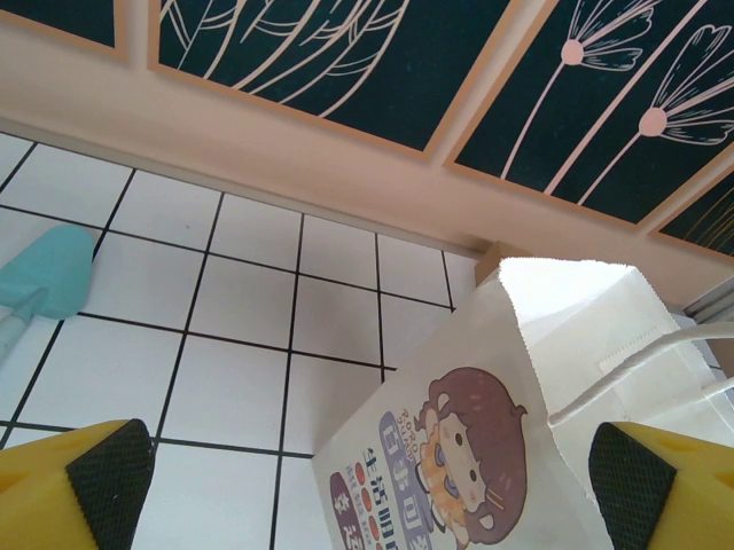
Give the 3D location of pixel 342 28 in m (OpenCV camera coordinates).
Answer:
(-0.022, -0.246, 0.445)

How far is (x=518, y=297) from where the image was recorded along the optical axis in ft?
0.77

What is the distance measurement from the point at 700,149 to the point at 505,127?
256 millimetres

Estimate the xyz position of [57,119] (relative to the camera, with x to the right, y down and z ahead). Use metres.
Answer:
(-0.348, -0.179, 0.509)

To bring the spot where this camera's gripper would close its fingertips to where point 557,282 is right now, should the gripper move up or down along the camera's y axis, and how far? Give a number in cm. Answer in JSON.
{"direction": "up", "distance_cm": 3.2}

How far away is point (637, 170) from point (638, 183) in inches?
0.98

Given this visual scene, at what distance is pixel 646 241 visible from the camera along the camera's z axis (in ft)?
2.25

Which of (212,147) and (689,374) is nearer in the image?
(689,374)

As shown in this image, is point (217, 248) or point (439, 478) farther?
point (217, 248)

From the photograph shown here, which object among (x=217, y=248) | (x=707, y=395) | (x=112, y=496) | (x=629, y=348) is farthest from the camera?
(x=217, y=248)

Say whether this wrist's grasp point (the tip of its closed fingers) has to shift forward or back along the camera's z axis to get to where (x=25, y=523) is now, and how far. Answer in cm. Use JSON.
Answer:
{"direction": "back", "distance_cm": 3.1}

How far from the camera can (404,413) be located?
0.26m

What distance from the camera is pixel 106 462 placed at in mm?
80

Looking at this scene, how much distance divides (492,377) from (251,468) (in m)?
0.26

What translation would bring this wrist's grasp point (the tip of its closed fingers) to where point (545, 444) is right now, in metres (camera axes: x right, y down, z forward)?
(0.063, 0.025, 0.067)

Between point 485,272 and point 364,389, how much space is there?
0.825 feet

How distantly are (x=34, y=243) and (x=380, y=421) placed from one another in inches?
13.59

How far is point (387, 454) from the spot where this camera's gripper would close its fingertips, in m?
0.20

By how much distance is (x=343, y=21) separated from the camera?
439mm

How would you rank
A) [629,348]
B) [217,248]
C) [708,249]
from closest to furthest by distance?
1. [629,348]
2. [217,248]
3. [708,249]

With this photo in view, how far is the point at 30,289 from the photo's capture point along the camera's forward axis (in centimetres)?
38.2

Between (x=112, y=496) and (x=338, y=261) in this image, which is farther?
(x=338, y=261)

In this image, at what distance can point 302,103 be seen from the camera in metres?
0.50

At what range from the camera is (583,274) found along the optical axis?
0.24m

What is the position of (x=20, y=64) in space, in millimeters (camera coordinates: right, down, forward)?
(-356, -220, 465)

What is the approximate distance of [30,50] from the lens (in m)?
0.45

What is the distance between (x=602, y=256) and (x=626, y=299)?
1.691 ft
